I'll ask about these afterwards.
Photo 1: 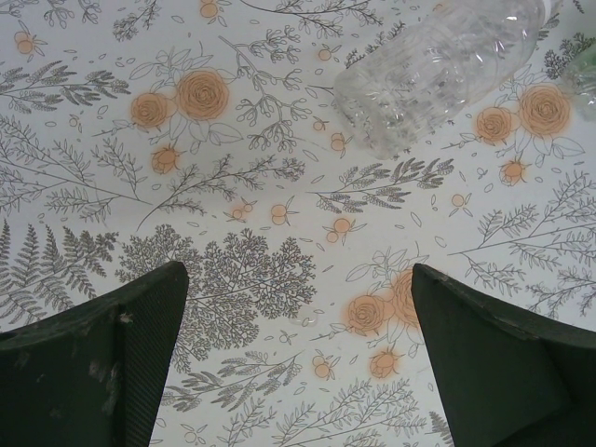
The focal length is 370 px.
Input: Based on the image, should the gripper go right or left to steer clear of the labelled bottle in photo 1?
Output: Left.
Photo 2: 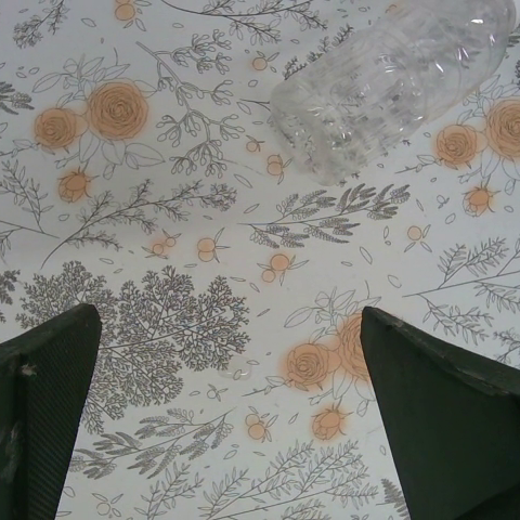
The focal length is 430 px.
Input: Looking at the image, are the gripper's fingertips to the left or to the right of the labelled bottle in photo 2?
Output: Left.
